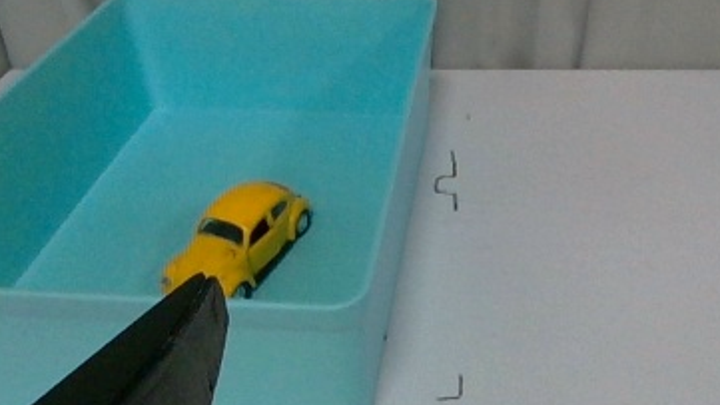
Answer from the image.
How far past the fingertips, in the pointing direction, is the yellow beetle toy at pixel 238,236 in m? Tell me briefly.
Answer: About 0.255 meters.
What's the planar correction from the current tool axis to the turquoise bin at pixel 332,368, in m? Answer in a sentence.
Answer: It's 0.061 meters left and 0.185 meters down in the gripper's frame.
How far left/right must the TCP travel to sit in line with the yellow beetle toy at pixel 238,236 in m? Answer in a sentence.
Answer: That's 0.126 meters left.
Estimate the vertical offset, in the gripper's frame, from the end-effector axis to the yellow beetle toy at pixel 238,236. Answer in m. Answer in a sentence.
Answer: Go 0.198 meters down.
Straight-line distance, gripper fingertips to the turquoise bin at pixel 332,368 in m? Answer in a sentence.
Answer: That's about 0.248 meters.
